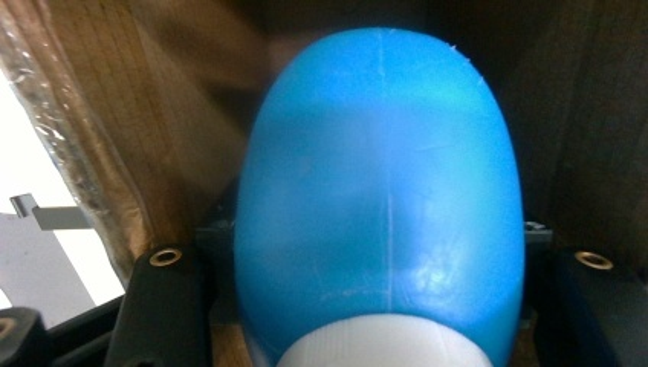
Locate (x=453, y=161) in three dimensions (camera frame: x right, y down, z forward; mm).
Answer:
(26, -4, 66)

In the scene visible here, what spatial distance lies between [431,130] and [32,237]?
36.8 cm

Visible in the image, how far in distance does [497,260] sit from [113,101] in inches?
3.17

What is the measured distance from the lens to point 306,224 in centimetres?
6.6

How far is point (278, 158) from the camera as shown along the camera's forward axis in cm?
7.1

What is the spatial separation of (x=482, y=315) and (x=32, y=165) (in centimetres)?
31.3

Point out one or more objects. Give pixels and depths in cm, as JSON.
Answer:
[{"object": "rounded blue bottle", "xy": [381, 190], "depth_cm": 6.4}]

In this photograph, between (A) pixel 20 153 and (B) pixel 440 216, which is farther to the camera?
(A) pixel 20 153

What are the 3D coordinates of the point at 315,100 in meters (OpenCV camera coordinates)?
(-0.001, -0.018, 0.070)

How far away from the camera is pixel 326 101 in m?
0.069

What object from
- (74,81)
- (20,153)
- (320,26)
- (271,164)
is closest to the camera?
(74,81)

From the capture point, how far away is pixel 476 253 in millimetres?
64

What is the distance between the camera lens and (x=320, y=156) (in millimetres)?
68

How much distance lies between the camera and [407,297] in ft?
0.196

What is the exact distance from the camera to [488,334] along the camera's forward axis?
2.51 inches

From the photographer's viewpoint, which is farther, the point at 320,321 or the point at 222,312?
the point at 222,312

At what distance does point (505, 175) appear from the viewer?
0.071 m

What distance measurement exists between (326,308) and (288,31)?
0.164 metres
